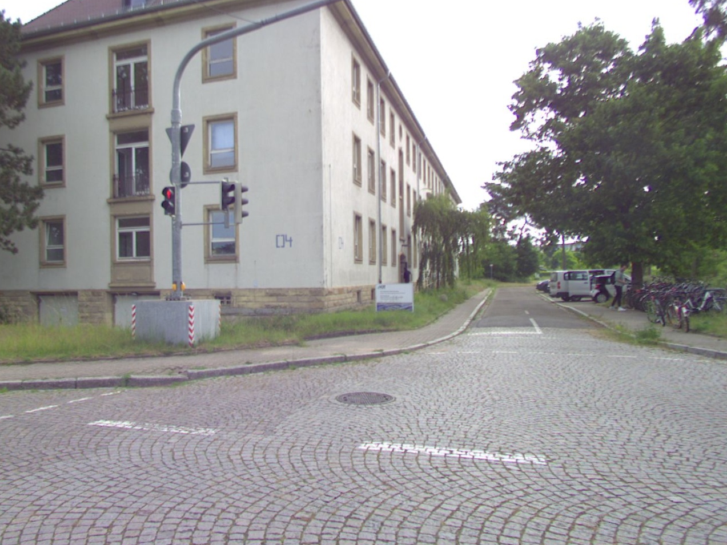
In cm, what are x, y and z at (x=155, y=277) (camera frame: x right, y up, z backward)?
(-849, -19, -2229)

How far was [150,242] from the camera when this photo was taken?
26.1m

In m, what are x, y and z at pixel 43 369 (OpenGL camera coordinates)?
(-5.56, -1.65, -9.29)

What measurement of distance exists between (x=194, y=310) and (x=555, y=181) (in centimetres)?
2055

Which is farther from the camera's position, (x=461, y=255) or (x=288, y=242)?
(x=461, y=255)

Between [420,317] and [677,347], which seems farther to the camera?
[420,317]

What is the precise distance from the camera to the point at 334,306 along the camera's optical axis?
2198 cm

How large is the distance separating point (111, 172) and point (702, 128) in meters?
25.6

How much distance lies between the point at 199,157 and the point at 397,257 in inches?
660

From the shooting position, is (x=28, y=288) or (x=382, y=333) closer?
(x=382, y=333)

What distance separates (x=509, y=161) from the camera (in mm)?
27593

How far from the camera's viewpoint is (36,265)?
2377 centimetres

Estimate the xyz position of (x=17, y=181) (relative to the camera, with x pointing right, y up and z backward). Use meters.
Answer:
(-13.62, 3.51, -20.88)

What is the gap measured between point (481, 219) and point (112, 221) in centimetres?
2418

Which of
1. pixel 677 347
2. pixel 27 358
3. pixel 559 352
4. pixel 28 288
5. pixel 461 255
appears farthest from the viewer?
pixel 461 255

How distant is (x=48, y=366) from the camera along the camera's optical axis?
9.59 meters

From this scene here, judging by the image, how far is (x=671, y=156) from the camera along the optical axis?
2348 cm

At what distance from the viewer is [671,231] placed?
92.1 ft

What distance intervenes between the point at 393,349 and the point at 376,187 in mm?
18588

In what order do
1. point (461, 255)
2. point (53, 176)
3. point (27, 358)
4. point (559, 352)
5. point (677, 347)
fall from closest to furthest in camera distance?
1. point (27, 358)
2. point (559, 352)
3. point (677, 347)
4. point (53, 176)
5. point (461, 255)

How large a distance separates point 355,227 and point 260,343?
14.9 m

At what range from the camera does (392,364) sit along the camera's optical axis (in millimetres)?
10737

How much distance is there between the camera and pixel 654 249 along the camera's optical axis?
26.8m
